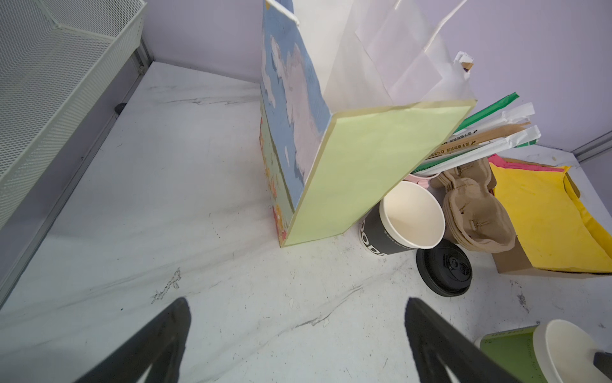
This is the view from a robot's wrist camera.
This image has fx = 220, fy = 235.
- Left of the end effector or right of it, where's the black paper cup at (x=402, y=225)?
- Right.
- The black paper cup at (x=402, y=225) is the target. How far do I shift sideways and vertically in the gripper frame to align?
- 16.3 cm right, 11.0 cm down.
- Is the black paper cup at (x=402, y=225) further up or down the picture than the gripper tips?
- Up.
